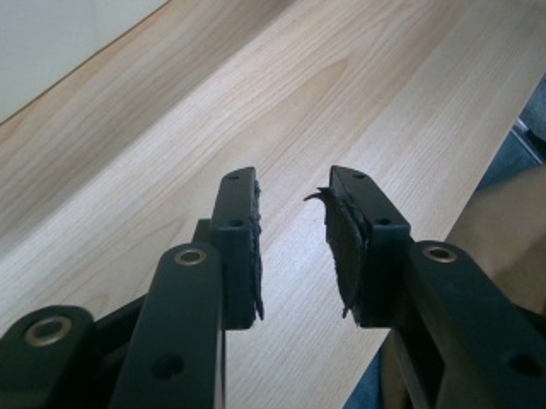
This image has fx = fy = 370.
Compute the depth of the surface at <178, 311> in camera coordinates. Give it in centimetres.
6.0 cm
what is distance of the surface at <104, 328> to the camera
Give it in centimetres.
6.7 cm
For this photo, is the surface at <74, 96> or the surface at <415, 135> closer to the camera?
the surface at <74, 96>
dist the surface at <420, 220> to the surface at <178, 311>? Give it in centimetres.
19.9 cm
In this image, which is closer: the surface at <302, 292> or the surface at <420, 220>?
the surface at <302, 292>
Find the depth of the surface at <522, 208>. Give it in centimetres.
28.4 cm
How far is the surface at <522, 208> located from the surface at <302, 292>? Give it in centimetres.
20.1 cm
